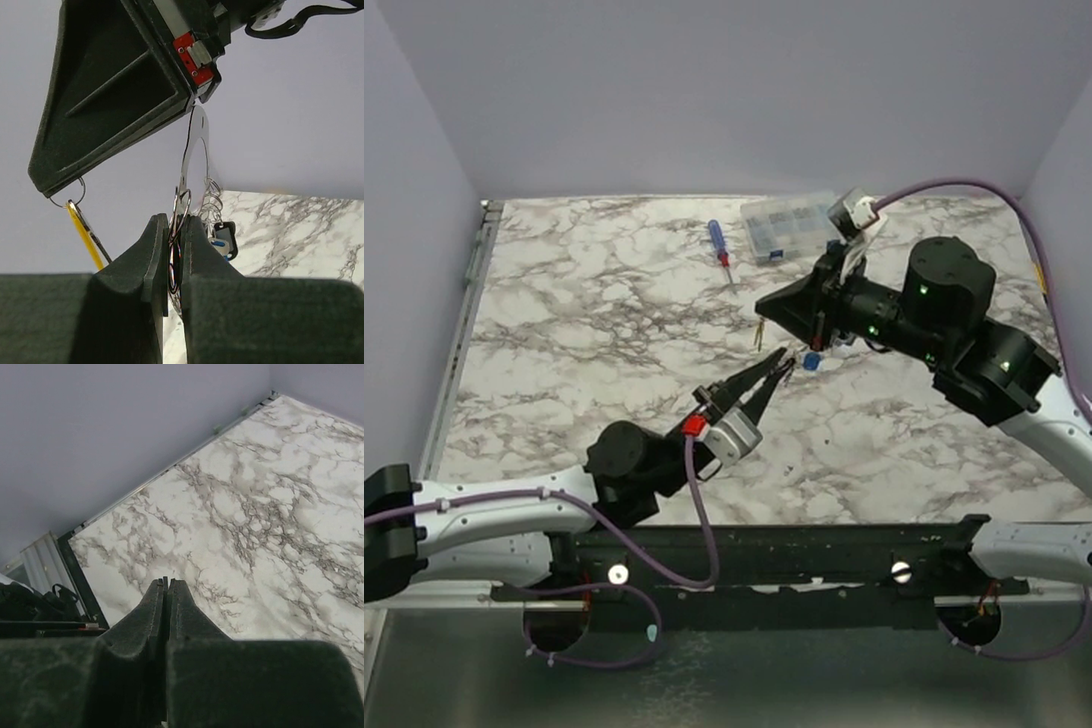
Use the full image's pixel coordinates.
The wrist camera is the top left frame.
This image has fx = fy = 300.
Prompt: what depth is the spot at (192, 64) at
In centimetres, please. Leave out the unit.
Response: 11.7

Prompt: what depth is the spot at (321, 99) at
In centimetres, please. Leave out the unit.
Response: 64.7

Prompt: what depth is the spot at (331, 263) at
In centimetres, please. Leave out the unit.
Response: 53.4

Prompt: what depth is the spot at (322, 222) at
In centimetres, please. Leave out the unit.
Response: 64.8

